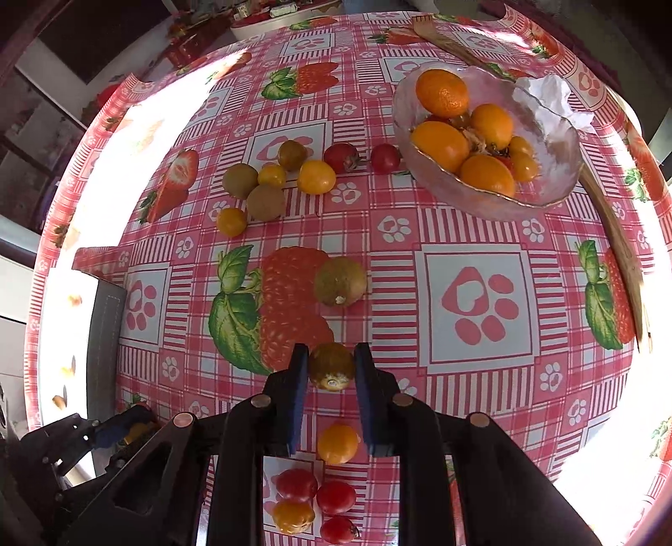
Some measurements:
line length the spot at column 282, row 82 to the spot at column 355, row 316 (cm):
26.1
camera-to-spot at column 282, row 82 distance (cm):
21.6
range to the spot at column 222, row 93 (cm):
23.8
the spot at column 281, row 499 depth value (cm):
12.0
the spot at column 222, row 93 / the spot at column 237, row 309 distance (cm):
28.2
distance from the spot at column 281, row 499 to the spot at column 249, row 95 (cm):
36.8
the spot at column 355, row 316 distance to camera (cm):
14.1
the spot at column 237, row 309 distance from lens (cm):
15.6
